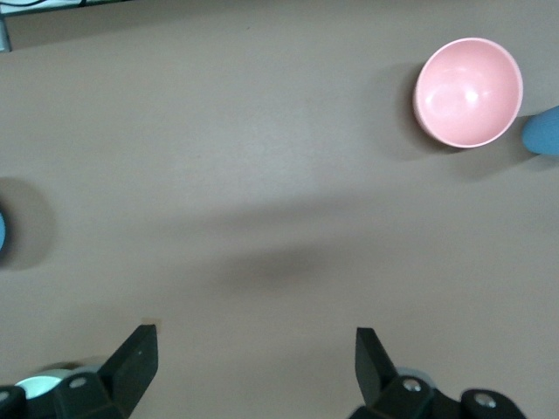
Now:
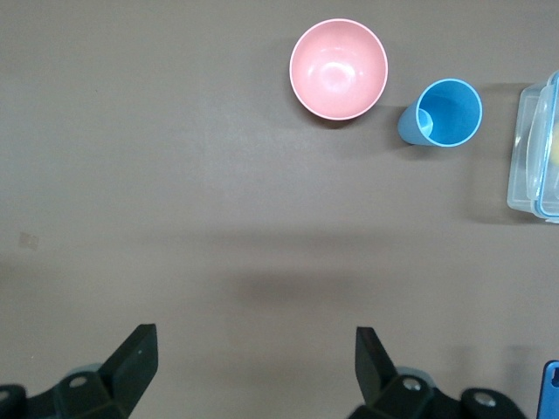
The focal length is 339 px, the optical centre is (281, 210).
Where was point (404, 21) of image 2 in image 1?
[516, 24]
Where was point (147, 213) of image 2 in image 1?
[271, 272]
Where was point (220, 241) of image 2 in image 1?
[352, 288]
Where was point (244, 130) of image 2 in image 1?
[362, 168]
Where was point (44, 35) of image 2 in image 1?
[134, 104]
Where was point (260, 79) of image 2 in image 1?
[371, 112]
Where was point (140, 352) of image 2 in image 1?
on the gripper
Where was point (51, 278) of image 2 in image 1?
[178, 357]
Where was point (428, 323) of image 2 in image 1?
out of view
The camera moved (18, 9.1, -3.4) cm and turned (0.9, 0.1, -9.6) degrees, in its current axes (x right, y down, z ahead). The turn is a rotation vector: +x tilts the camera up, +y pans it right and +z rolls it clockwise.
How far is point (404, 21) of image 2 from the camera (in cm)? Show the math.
In image 1: (516, 24)
Lens distortion: small
Without the rotation = (516, 24) rotated by (-0.9, -0.1, 9.6) degrees = (540, 72)
Parallax in x = 540 - 404 = 136 px
Pixels from centre = 540 - 281 = 259 px
Depth = (focal length * move right - pixels from centre * move ahead) / parallax = (339 * 18 - 259 * (-3.4)) / 136 = (6102 - (-880.6)) / 136 = 6982.6 / 136 = 51.3 cm
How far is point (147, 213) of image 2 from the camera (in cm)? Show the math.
In image 1: (271, 272)
Lens distortion: small
Without the rotation = (271, 272) rotated by (-0.9, -0.1, 9.6) degrees = (260, 275)
Parallax in x = 260 - 147 = 113 px
Pixels from centre = 260 - 281 = -21 px
Depth = (focal length * move right - pixels from centre * move ahead) / parallax = (339 * 18 - (-21) * (-3.4)) / 113 = (6102 - 71.4) / 113 = 6030.6 / 113 = 53.4 cm
